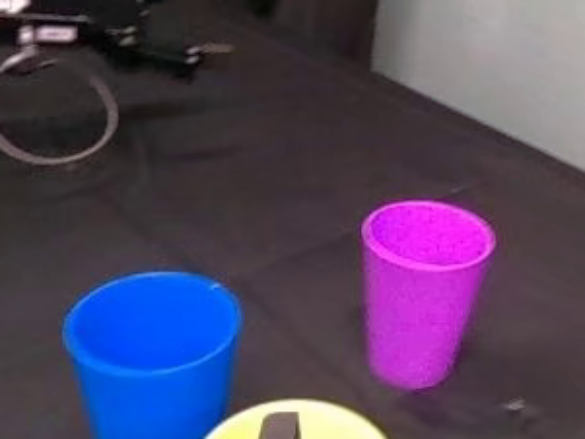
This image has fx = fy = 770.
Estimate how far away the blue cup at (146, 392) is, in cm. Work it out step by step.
Physical size ≈ 5.7 cm
Edges: (84, 411), (233, 366)
Size in pixels = √((233 - 84)² + (411 - 366)²) = 156 px
Distance = focal length · physical size / size in pixels = 770 · 5.7 / 156 = 28.1 cm
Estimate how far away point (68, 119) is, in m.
0.633
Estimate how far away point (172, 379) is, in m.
0.271
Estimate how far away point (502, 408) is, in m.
0.389
